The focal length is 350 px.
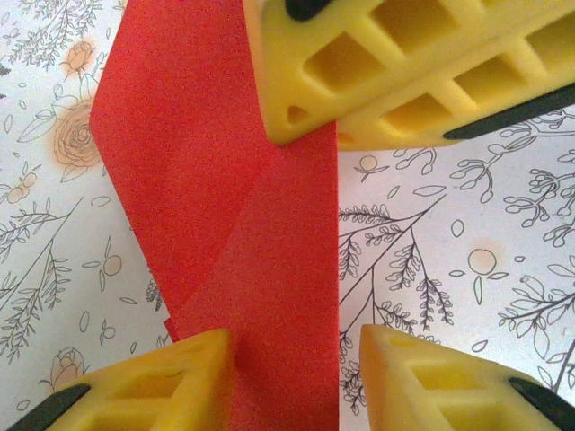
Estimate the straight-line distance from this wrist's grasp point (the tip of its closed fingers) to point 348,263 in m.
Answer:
0.045

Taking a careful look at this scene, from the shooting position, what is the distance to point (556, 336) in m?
0.109

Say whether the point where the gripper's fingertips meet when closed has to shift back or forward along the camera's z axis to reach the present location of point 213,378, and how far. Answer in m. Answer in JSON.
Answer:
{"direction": "back", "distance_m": 0.021}

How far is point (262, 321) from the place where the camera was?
0.303 feet

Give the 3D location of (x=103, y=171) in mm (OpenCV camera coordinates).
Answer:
(-92, -22, 172)

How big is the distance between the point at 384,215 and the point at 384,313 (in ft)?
0.119

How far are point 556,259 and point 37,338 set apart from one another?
20.6cm

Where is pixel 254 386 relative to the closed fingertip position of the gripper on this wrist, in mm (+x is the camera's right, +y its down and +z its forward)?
(-12, 13, 3)

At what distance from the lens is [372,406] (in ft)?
0.268

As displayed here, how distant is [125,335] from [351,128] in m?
0.128

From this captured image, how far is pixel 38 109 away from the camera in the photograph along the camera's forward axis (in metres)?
0.198

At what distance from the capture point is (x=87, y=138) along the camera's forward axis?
0.182 metres

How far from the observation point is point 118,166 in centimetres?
15.9

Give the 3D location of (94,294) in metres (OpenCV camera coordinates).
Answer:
(-0.085, 0.034, 0.151)

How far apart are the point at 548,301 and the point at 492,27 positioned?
0.342ft

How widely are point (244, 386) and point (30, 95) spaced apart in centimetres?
21.1

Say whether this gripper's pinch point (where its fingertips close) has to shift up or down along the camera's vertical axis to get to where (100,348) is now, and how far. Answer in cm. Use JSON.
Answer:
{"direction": "down", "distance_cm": 2.0}

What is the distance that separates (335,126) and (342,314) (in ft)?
0.266

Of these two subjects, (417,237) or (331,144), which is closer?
(331,144)

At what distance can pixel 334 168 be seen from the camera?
2.68 inches

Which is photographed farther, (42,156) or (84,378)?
(42,156)

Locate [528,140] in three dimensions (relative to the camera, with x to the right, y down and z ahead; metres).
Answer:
(0.089, -0.028, 0.129)

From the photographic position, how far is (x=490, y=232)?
0.123 m

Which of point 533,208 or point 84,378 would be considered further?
point 533,208

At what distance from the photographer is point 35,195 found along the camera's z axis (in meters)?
0.178

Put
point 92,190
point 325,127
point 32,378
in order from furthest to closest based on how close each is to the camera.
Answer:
point 92,190 > point 32,378 > point 325,127

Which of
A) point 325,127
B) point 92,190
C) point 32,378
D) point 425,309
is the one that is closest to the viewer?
point 325,127
